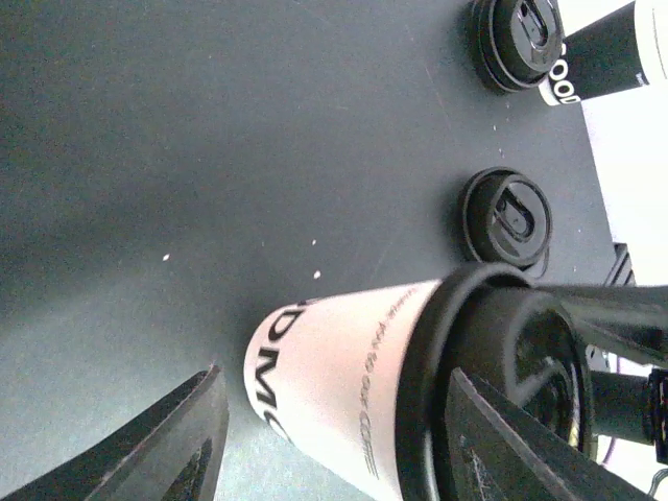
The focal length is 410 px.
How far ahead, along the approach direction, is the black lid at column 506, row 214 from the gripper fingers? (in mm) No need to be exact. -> 223 mm
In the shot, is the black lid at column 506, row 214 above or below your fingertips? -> above
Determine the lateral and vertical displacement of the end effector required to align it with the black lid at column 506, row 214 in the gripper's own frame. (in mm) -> right by 127 mm and down by 36 mm
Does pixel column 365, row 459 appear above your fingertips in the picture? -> no
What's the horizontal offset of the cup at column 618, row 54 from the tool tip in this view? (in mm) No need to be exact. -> right by 262 mm
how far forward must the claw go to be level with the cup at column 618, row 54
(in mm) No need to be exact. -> 358 mm
